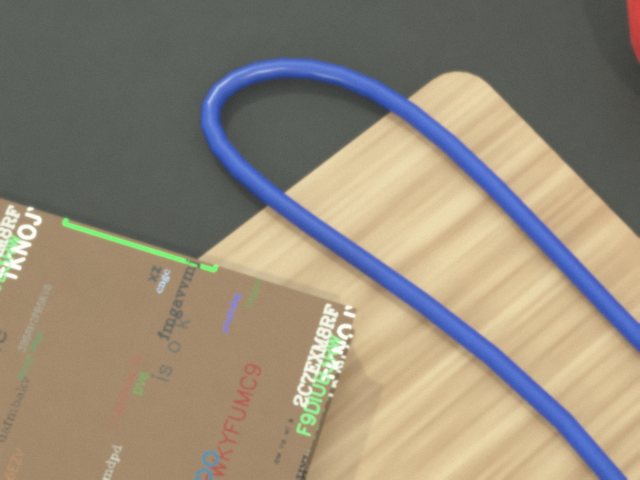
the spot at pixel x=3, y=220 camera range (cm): 37
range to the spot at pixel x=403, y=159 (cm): 40
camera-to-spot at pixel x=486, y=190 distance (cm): 39
